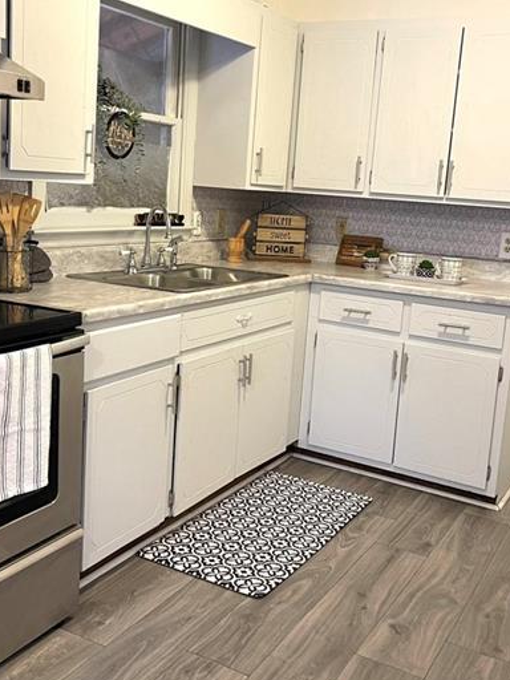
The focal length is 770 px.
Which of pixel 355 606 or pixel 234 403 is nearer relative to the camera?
pixel 355 606

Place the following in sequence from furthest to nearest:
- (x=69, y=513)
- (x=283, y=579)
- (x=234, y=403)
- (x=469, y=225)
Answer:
1. (x=469, y=225)
2. (x=234, y=403)
3. (x=283, y=579)
4. (x=69, y=513)

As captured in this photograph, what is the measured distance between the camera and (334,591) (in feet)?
8.48

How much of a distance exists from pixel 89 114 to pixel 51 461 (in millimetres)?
1174

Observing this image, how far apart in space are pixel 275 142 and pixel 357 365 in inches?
45.3

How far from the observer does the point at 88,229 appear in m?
3.07

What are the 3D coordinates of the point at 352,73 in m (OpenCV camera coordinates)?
(0.47, -1.28, 3.62)

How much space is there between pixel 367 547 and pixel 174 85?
218 cm

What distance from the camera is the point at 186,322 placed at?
8.86 ft

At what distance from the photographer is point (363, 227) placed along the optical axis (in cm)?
407

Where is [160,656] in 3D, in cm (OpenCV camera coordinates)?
(-26, 88, 218)

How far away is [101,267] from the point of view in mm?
3173

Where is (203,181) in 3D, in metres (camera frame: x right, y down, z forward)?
(-0.25, -0.76, 3.63)

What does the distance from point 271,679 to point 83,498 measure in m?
0.74

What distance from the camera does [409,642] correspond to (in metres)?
2.34

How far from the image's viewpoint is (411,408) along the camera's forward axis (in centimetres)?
344

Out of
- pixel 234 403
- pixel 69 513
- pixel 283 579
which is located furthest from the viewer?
pixel 234 403

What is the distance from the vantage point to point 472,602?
2579 millimetres

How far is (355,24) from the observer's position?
3.57 metres

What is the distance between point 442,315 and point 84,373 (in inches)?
67.4

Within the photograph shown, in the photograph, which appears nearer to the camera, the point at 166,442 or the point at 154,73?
the point at 166,442

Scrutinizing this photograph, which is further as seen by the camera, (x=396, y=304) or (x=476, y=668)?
(x=396, y=304)

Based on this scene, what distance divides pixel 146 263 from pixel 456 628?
1883mm
